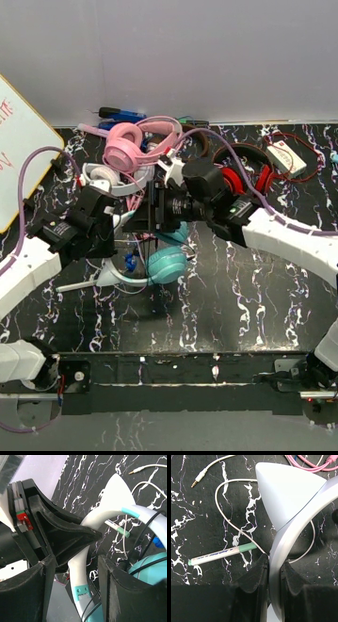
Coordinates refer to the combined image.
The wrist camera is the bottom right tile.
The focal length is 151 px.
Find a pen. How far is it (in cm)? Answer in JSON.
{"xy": [222, 554], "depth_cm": 26.6}
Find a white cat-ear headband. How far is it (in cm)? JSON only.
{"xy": [295, 521], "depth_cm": 10.0}
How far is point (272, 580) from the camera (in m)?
0.108
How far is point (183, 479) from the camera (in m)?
0.234
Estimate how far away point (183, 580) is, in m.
0.277
